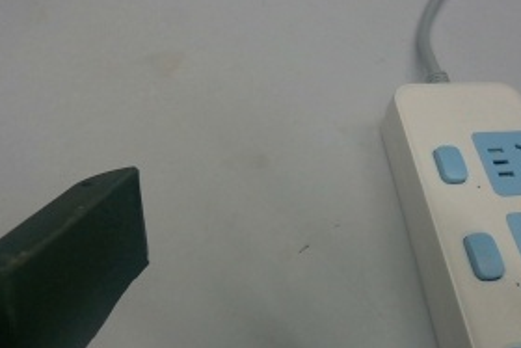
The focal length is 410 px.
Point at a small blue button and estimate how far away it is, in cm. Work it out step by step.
Pixel: (484, 255)
Edge pixels: (476, 233), (492, 280)
Apparent size = √((492 - 476)² + (280 - 233)²) = 50 px
Physical size ≈ 1.9 cm
Depth = focal length × physical size / apparent size = 410 × 1.9 / 50 = 15.6 cm
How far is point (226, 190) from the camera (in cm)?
19.5
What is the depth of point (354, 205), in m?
0.198
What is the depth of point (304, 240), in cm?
18.5
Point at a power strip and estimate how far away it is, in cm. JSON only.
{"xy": [471, 157], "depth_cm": 18.4}
